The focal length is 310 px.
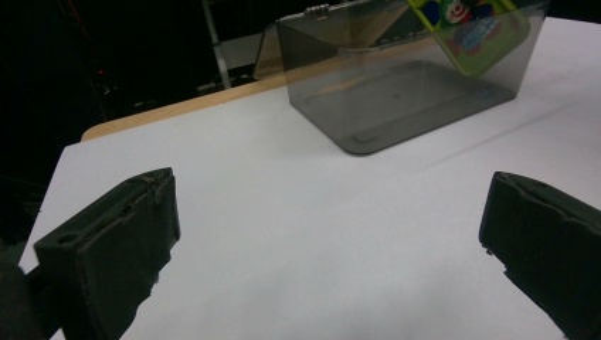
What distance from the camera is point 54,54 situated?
1.115 m

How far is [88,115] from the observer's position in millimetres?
1246

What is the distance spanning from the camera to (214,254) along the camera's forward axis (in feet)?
0.716

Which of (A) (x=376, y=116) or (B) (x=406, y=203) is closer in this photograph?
(B) (x=406, y=203)

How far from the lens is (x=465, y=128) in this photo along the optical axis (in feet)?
1.007

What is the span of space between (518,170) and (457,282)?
0.128m

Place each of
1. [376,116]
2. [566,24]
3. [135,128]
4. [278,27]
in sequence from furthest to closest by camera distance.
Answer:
[566,24], [135,128], [278,27], [376,116]

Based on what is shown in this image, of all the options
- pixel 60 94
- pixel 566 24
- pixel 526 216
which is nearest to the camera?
pixel 526 216

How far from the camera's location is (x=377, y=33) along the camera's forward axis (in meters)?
0.418

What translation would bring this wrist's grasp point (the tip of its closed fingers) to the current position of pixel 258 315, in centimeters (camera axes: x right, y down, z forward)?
(-3.4, 7.8, 6.6)

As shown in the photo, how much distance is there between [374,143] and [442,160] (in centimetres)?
6.1

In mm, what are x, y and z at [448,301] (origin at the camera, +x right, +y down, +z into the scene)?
(84, 74, 173)

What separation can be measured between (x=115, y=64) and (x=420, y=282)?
188.0 centimetres

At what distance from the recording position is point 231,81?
67.70 inches

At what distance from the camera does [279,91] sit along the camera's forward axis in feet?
1.419

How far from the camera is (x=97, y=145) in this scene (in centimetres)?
36.9

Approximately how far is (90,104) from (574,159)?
1.483 metres

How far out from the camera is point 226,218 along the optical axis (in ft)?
0.804

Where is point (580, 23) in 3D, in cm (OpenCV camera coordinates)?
(46.4, -24.4, 50.8)

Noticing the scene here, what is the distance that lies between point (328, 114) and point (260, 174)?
0.089 meters

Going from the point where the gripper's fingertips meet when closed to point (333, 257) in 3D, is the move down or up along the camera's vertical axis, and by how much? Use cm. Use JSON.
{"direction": "down", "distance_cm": 5.0}

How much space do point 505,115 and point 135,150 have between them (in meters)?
0.403

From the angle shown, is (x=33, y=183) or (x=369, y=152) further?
(x=33, y=183)

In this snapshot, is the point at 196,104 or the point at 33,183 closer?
the point at 196,104

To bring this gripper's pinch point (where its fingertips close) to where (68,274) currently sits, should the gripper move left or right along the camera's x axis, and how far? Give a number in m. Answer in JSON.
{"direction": "left", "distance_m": 0.049}

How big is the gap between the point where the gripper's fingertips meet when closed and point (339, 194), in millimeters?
141

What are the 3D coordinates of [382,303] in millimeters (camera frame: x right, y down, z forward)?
(47, 77, 176)
